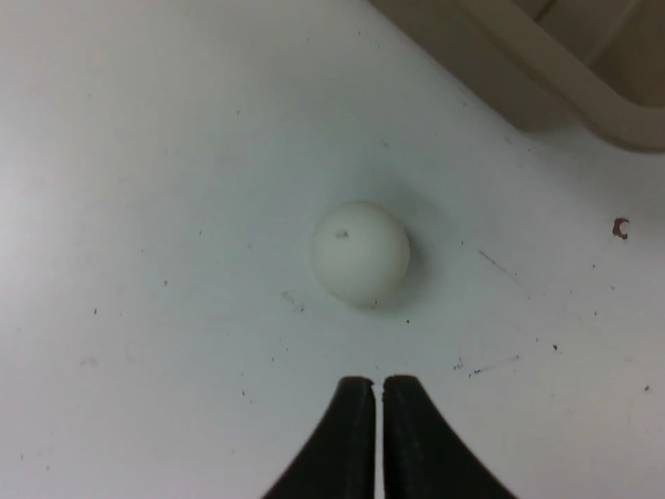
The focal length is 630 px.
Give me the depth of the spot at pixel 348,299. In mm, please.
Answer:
The spot at pixel 348,299 sits about 258 millimeters away.
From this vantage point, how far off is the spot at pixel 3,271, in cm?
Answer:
Close to 25.5 centimeters.
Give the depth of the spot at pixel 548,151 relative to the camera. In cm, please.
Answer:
The depth is 30.1 centimeters.
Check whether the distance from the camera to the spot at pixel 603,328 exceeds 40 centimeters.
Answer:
No
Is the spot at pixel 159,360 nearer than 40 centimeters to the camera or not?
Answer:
Yes
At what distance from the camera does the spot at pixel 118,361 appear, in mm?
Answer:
255 millimeters from the camera.
